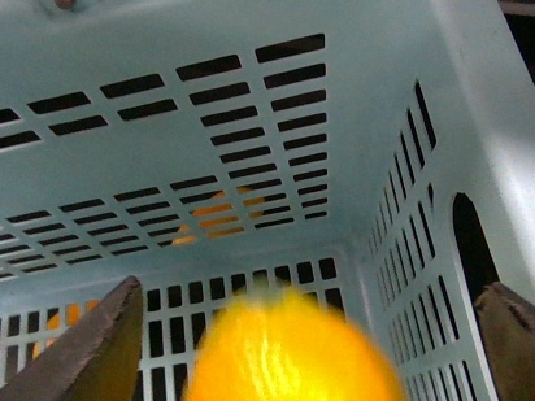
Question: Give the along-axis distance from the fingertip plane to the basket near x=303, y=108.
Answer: 13 centimeters.

